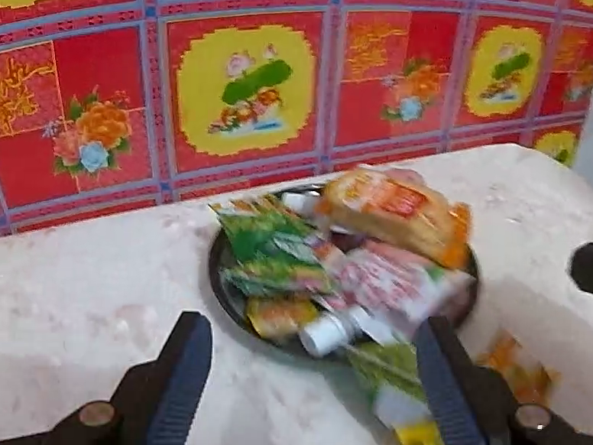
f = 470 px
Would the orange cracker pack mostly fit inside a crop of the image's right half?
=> yes
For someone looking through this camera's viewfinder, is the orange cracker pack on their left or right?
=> right
